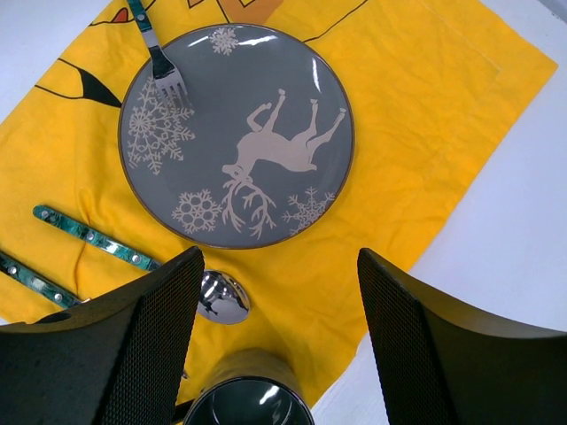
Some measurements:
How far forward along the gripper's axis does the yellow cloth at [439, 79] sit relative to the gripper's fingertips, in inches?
9.8in along the approach axis.
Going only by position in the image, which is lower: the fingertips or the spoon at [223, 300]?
In the image, the spoon at [223, 300] appears lower than the fingertips.
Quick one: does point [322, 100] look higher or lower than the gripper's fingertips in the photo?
Point [322, 100] is higher in the photo.
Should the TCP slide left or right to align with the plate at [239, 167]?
The plate at [239, 167]? left.
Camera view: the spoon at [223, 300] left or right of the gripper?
For the spoon at [223, 300], it's left.
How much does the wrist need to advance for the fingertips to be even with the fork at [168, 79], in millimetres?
Around 218mm forward.
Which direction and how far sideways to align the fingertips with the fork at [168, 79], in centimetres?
10.6cm to the left, more or less.
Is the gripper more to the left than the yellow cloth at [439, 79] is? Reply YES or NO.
YES
